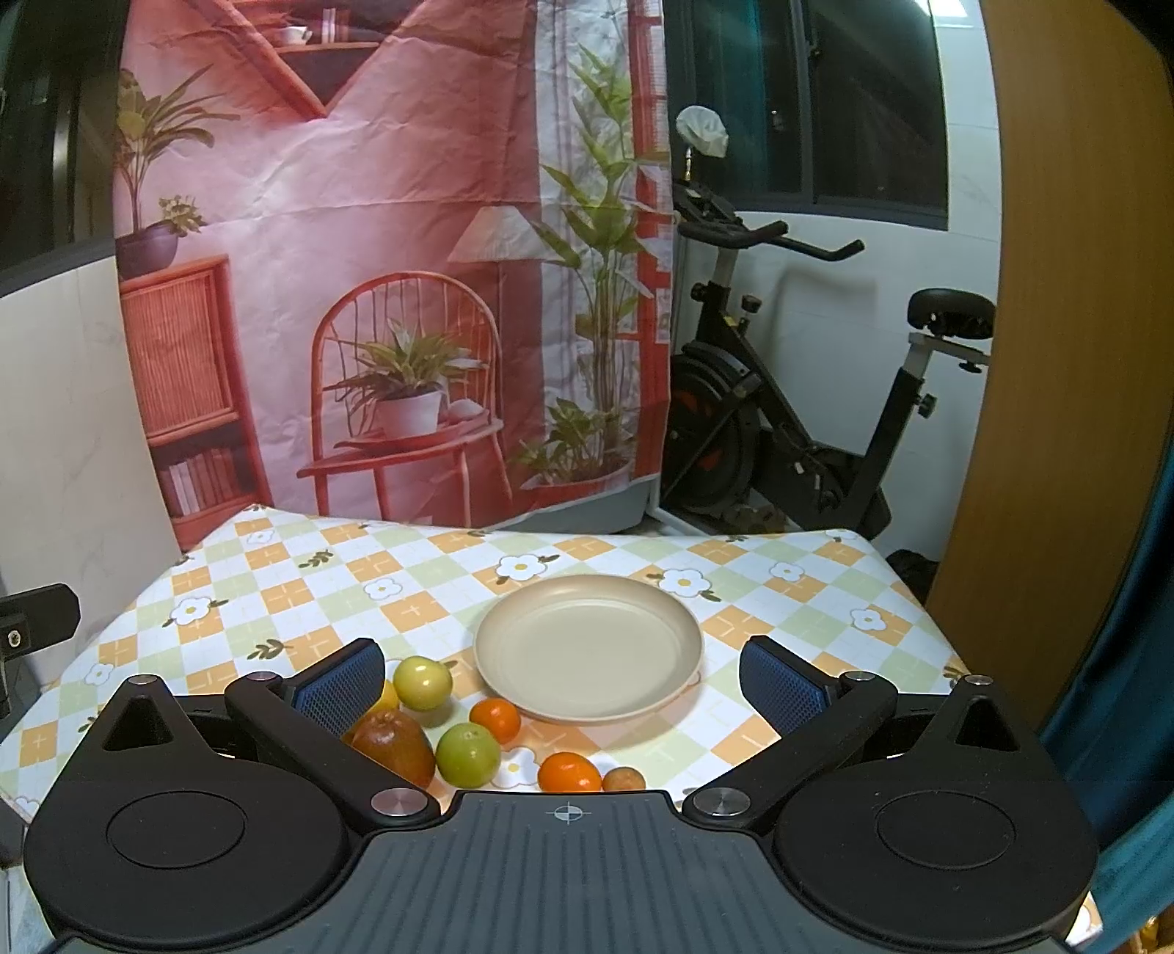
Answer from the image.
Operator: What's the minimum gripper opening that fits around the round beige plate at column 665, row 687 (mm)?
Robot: 193 mm or so.
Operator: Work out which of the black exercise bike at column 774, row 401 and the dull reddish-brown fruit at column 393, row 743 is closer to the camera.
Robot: The dull reddish-brown fruit is closest.
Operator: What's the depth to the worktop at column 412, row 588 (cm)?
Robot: The depth is 57.0 cm.
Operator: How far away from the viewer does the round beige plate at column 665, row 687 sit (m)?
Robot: I'd estimate 0.425 m.
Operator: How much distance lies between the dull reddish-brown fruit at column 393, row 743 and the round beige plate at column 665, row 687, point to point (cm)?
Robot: Around 21.8 cm.
